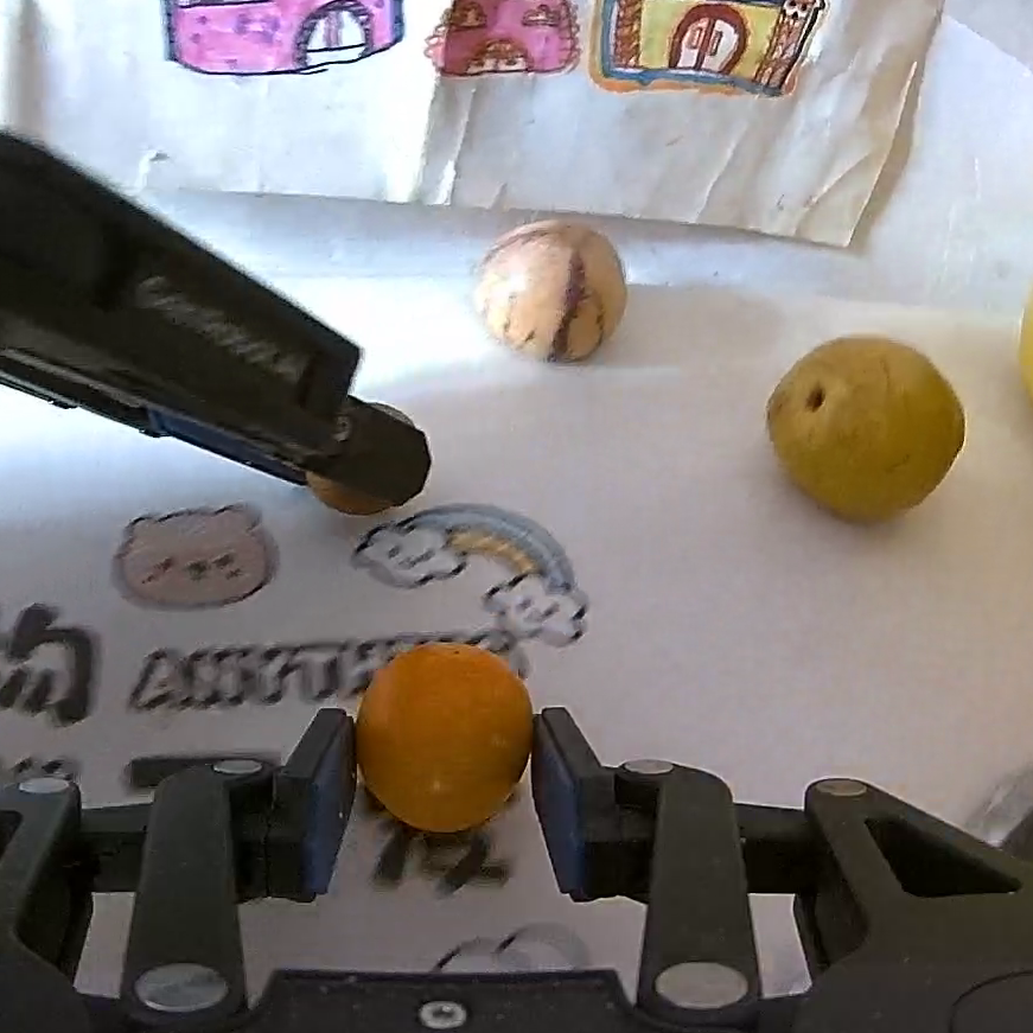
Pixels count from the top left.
Going by the image alone, is the pale striped melon-like fruit located at (552, 287) on the right or the left of the green pear?
left

width of the pale striped melon-like fruit located at (552, 287) less than 2.1 cm?
Nope

The green pear is the destination. Which way should the small orange fruit located at (445, 737) be pushed: left or right?
right

